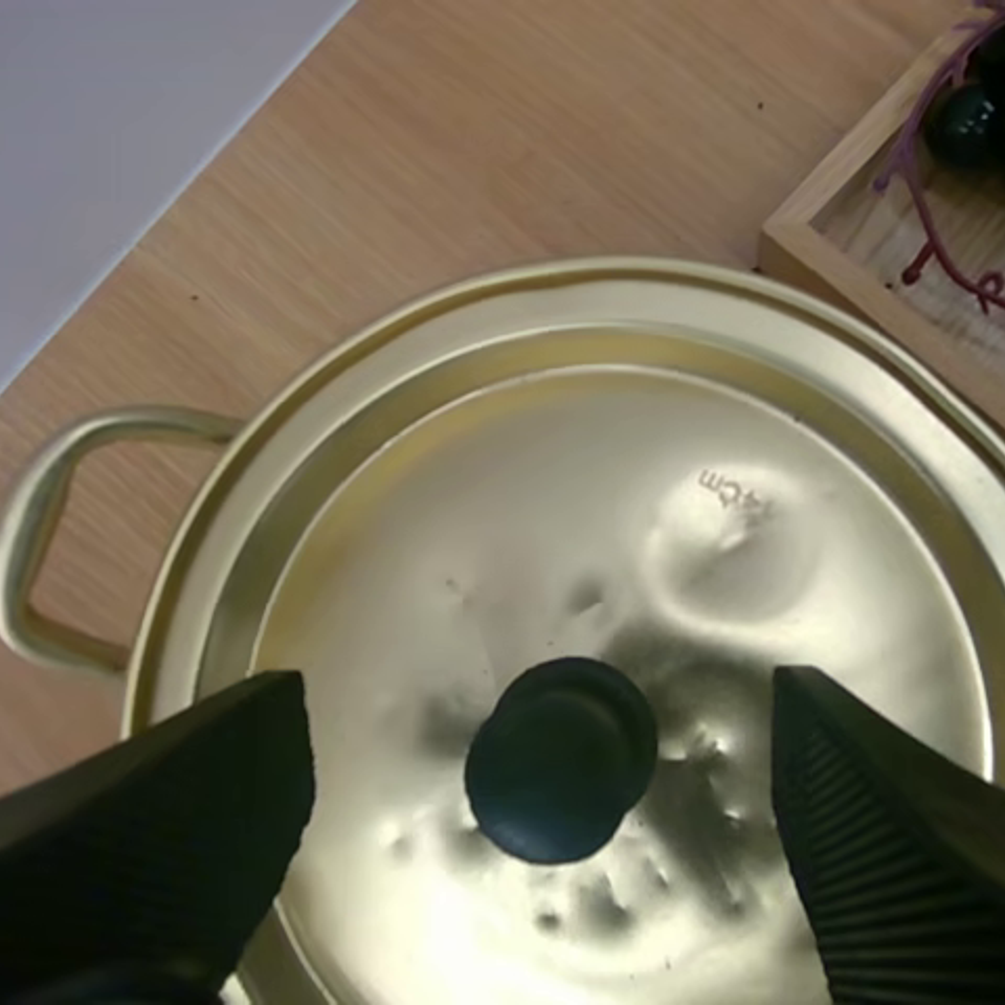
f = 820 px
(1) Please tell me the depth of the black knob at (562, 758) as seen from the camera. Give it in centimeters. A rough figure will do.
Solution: 11 centimeters.
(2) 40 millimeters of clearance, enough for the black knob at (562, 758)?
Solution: Yes.
